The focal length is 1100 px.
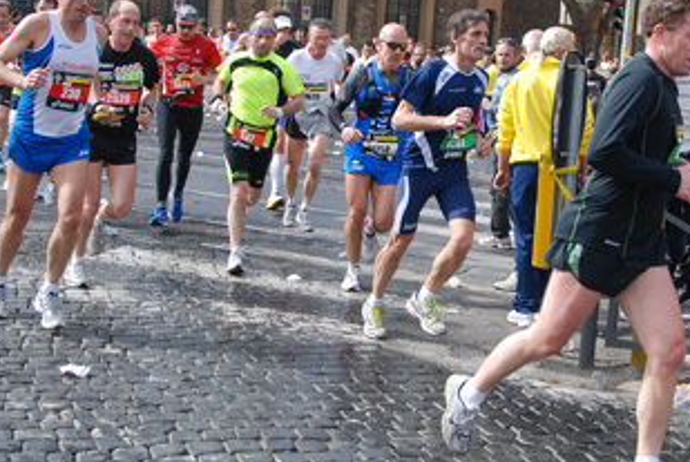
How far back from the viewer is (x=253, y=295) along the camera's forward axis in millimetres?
7834

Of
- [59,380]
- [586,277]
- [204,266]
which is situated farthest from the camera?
[204,266]

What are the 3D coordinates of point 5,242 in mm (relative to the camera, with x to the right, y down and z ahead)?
(-1985, 57, 6721)

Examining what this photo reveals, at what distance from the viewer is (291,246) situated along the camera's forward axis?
385 inches

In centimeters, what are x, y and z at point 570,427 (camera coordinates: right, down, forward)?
(109, 95, 535)

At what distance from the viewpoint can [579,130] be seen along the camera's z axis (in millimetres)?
6039

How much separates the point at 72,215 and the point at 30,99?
2.34ft

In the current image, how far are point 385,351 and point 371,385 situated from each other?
71 centimetres

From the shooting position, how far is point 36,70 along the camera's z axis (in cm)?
630

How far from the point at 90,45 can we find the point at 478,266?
4.15 meters

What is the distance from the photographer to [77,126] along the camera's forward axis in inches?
259

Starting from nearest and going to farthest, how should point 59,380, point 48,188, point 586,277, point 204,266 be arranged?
1. point 586,277
2. point 59,380
3. point 204,266
4. point 48,188

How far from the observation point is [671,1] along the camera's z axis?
166 inches

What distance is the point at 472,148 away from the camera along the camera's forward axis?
286 inches

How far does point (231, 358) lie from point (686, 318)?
11.1 ft

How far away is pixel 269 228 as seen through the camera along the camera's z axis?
10.6 meters

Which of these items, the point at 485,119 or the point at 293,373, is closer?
the point at 293,373

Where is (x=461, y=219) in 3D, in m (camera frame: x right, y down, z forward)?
(0.73, -0.07, 6.94)

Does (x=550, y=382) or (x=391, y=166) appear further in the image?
(x=391, y=166)

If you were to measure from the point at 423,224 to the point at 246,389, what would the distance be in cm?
599

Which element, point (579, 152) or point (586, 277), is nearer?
point (586, 277)

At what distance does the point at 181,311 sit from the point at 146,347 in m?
0.90

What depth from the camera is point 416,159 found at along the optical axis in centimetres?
701
